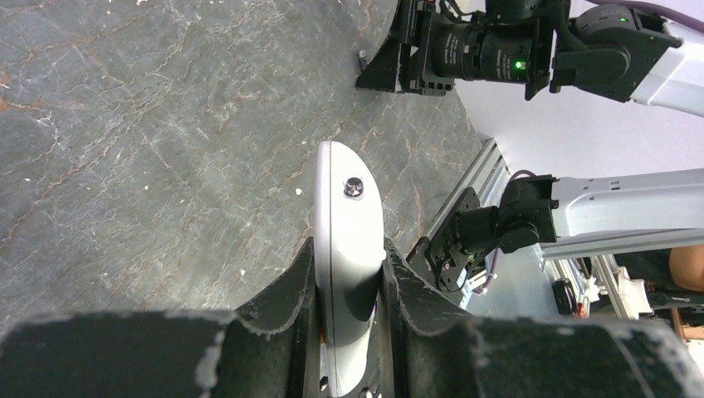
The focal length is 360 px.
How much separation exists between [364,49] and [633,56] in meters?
0.31

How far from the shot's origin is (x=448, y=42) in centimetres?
37.2

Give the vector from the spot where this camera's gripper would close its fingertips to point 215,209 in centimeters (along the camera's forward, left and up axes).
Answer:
(13.9, 11.3, 1.1)

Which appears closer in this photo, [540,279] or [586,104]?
[586,104]

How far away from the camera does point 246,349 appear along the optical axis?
40mm

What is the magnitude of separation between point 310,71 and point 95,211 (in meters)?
0.26

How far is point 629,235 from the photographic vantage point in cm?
66.8

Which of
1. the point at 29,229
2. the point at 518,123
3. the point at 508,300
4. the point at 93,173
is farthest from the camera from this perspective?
the point at 518,123

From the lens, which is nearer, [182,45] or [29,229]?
[29,229]

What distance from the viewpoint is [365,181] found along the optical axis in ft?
0.35

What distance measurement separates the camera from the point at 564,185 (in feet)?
1.45

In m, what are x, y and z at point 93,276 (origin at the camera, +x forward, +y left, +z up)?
(0.221, 0.165, -0.048)

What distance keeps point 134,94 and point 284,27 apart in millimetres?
190

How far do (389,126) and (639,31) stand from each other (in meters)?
0.28

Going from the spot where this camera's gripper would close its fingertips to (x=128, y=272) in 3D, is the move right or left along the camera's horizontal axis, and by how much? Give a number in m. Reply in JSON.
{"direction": "left", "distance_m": 0.150}

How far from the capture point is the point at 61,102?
22.9 centimetres

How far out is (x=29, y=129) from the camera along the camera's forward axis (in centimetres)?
21.5

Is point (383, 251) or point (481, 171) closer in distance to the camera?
point (383, 251)

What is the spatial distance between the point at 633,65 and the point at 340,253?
338 millimetres

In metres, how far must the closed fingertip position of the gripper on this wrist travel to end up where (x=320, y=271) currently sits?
0.05

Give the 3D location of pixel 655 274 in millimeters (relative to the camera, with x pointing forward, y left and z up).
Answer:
(1262, -1063, -271)

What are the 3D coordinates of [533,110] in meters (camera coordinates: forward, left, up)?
(0.696, -0.344, 0.174)

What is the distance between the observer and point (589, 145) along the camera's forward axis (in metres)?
0.68

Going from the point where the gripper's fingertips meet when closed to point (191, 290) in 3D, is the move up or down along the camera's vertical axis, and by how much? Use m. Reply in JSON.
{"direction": "down", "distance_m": 0.048}

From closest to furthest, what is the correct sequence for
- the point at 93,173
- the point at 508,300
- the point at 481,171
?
the point at 93,173 < the point at 508,300 < the point at 481,171

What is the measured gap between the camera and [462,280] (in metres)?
0.53

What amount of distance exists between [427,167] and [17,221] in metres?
0.46
